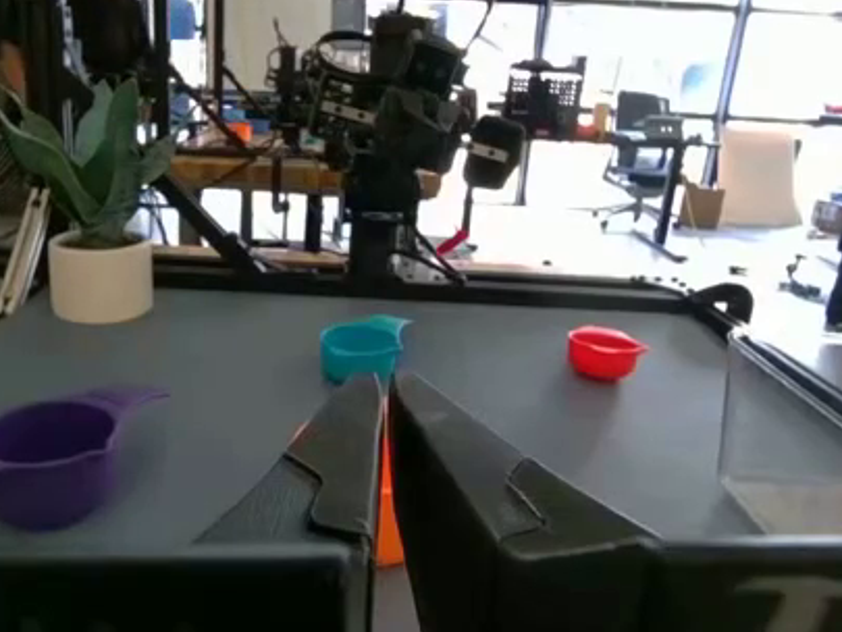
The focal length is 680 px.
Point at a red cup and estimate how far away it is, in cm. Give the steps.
Pixel: (608, 350)
Edges: (568, 347), (637, 360)
Apparent size = √((637 - 568)² + (360 - 347)²) = 70 px
Actual size ≈ 5.6 cm
Depth = focal length × actual size / apparent size = 680 × 5.6 / 70 = 54.4 cm
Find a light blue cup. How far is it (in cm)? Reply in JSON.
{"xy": [362, 341], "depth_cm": 57.9}
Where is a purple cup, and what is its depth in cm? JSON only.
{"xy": [48, 481], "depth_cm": 34.5}
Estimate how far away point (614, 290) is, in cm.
79.3
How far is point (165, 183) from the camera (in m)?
0.75
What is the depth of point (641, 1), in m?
4.28
